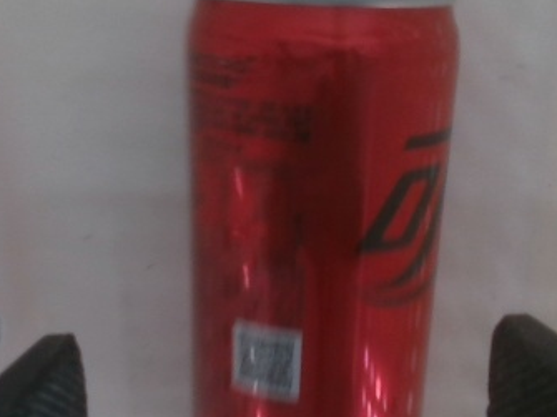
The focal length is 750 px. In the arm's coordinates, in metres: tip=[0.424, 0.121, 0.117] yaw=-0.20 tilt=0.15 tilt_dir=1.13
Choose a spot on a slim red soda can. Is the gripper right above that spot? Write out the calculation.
Slim red soda can: pixel (318, 226)
Going straight down, the gripper lands at: (281, 298)
Gap right in the picture ≈ 0.008 m
Gap up in the picture ≈ 0.015 m
Picture right, in the arm's axes = (cos(yaw), sin(yaw)) = (cos(-0.20), sin(-0.20)) = (0.980, -0.199)
Picture up, in the arm's axes = (-sin(yaw), cos(yaw)) = (0.199, 0.980)
Move = gap right × picture right + gap up × picture up = 0.008 × (0.980, -0.199) + 0.015 × (0.199, 0.980) = (0.011, 0.013) m
New position = tip + move = (0.424, 0.121) + (0.011, 0.013) = (0.435, 0.134) m
Length of the move = √(0.011² + 0.013²) = 0.017 m
Lined up (within 0.02 m)? 0.017 < 0.02, so yes
